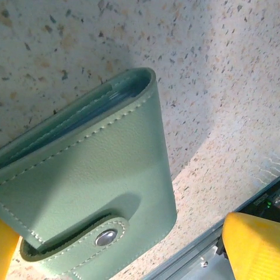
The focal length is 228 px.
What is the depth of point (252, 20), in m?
0.139
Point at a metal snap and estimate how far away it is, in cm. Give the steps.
Location: (106, 237)
Endpoints: (98, 245), (114, 229)
Apparent size = sqrt((114 - 98)^2 + (245 - 229)^2) = 23 px
True size ≈ 1.0 cm
Distance from the camera = focal length * true size / apparent size = 228 * 1.0 / 23 = 9.9 cm
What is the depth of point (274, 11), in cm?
15.0
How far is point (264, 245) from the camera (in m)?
0.068
